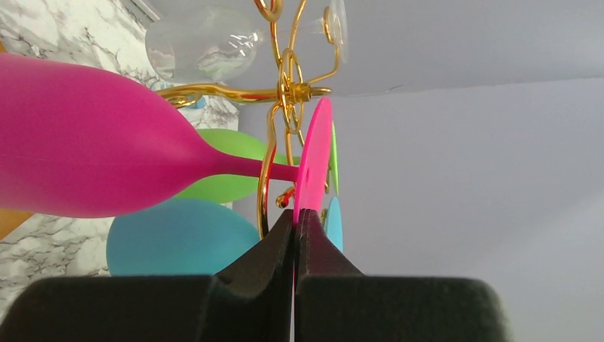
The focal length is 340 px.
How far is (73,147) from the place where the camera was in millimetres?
141

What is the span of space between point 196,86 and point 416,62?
0.576 m

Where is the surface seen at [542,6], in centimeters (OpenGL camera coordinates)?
(39.5, 27.0, -53.1)

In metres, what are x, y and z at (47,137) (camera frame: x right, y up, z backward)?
(-0.104, 0.014, -0.139)

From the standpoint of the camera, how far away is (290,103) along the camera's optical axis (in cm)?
22.9

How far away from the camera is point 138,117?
0.495 ft

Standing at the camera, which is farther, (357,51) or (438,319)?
(357,51)

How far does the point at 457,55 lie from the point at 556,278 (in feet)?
1.641

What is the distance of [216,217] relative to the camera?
0.256 metres

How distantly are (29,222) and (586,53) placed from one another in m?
0.950

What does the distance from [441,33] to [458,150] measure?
0.920 ft

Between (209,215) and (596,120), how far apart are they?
84.7cm

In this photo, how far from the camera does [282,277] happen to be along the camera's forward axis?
0.242ft

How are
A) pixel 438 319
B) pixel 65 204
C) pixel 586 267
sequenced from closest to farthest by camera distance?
pixel 438 319 < pixel 65 204 < pixel 586 267

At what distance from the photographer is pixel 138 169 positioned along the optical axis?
15.0 centimetres

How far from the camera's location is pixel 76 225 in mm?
425

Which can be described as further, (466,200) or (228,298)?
(466,200)

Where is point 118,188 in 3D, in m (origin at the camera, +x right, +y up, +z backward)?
(-0.081, -0.008, -0.150)

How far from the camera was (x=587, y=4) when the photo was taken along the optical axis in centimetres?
51.9

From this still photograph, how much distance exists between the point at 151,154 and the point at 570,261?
820 millimetres

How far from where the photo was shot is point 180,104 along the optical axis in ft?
0.882

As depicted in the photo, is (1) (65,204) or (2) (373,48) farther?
(2) (373,48)

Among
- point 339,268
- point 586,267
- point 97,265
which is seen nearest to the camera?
point 339,268
